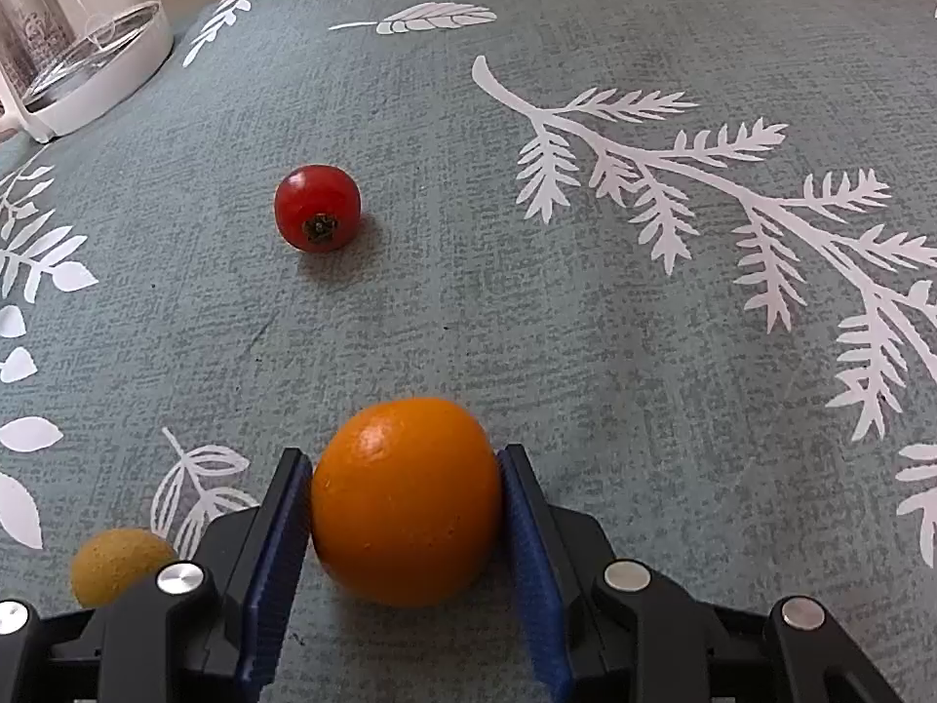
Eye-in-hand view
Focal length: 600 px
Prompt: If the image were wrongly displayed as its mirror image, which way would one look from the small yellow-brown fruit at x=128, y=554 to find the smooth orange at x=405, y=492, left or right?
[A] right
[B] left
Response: [B]

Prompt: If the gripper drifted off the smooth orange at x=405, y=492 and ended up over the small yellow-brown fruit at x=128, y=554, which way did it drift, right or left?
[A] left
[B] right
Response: [A]

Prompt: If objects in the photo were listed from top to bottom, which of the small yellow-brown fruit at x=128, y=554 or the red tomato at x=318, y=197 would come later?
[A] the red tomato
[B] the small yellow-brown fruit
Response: [B]

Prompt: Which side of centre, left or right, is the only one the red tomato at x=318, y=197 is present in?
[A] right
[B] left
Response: [B]

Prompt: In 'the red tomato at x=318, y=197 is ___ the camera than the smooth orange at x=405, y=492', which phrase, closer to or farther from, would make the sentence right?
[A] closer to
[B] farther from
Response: [B]

